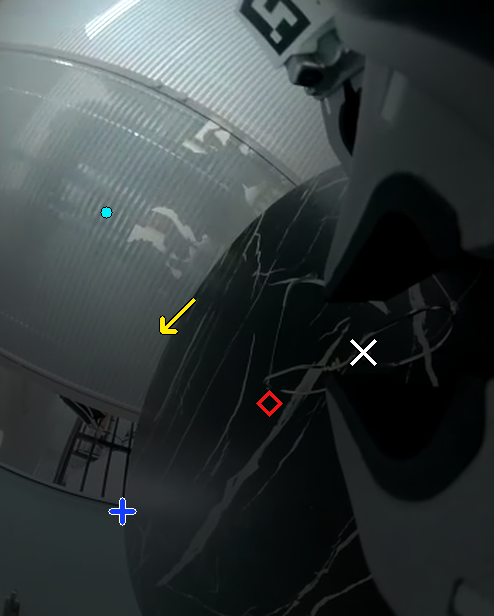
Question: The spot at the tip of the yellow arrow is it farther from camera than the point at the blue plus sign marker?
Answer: No.

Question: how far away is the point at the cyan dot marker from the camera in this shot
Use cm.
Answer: 56.8

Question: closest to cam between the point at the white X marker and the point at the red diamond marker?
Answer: point at the white X marker

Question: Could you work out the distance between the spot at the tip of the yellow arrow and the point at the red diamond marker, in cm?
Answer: 62.7

